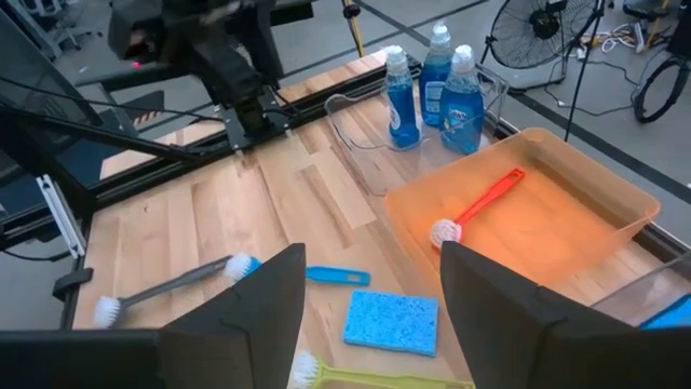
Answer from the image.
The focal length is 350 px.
<question>If I'm looking through this camera, how far away is the surface at x=183, y=41? (Unit: cm)</question>
<answer>~30 centimeters.</answer>
<question>Tell me if the surface at x=529, y=71 is beyond 400 centimeters from the camera.</question>
<answer>No.</answer>
<question>What is the distance between the camera and the surface at x=92, y=25? (Unit: cm)</question>
<answer>~439 centimeters.</answer>
<question>Has the surface at x=383, y=126 got more than 100 centimeters of space between it and the camera?</question>
<answer>No.</answer>
<question>What is the Euclidean distance between the surface at x=529, y=71 and the surface at x=75, y=42? (Unit: cm)</question>
<answer>~510 centimeters.</answer>
<question>Can you tell if the surface at x=513, y=369 is closer to the camera than the surface at x=75, y=42?</question>
<answer>Yes.</answer>
